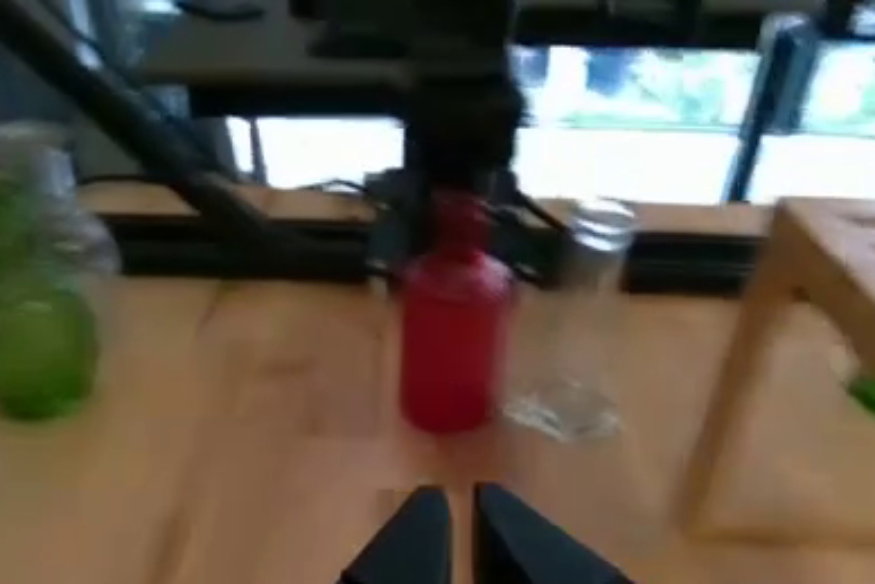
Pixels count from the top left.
(1) Would the red bottle be too wide for fingers opened to 3.1 inches?
Solution: No
(2) The red bottle is the target. Which way does the green vase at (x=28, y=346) have to move in the image to reach it, right or left?
Solution: Right
